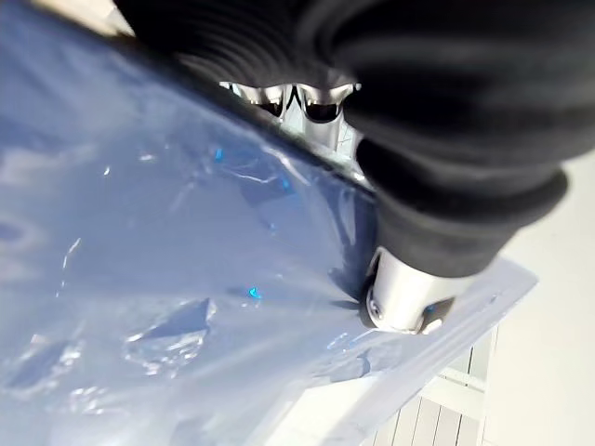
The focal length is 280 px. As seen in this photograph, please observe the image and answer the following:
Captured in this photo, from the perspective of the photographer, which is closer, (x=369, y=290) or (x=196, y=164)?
(x=196, y=164)

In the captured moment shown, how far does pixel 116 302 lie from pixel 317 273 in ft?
0.201

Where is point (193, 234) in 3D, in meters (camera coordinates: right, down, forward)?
(-0.033, 0.001, 0.082)

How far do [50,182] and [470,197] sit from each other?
101 millimetres

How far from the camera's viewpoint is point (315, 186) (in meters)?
0.066

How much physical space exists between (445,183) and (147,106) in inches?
2.67

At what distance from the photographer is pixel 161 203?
75 mm

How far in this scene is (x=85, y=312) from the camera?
81mm

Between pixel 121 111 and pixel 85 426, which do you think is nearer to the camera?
pixel 121 111

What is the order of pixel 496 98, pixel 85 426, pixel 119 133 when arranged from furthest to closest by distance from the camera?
pixel 85 426 > pixel 119 133 > pixel 496 98

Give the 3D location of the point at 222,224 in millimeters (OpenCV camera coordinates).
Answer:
(-24, -2, 81)

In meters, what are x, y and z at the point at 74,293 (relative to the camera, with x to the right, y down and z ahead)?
(-0.065, 0.018, 0.079)

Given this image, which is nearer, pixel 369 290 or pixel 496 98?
pixel 496 98

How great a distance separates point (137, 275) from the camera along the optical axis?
0.273ft

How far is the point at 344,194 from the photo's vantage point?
0.073m

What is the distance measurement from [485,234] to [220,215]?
2.62 inches

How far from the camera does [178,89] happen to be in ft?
0.201

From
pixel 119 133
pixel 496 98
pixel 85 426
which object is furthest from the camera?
pixel 85 426

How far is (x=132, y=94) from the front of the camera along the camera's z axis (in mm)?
60

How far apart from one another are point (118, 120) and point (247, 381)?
129 mm

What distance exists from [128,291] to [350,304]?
0.236 feet

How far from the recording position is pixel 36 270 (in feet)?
0.240

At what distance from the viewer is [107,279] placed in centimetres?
8.2
